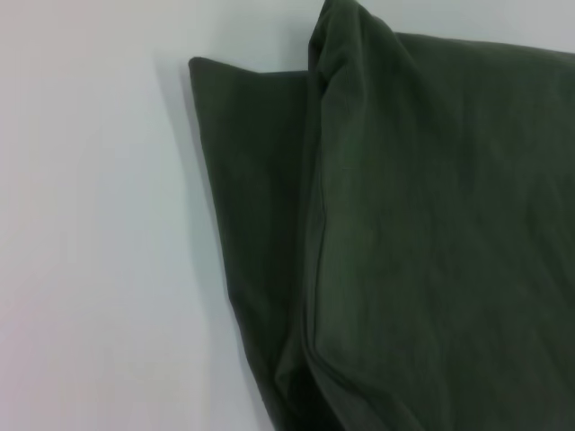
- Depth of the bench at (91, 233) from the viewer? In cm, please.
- 20.5 cm
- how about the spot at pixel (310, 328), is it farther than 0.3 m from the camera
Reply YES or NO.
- NO
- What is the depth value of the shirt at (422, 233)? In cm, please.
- 23.9 cm
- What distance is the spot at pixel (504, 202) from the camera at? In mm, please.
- 258 mm
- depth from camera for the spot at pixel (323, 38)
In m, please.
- 0.234 m
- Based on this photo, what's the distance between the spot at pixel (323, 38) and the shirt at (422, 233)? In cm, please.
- 9.4 cm
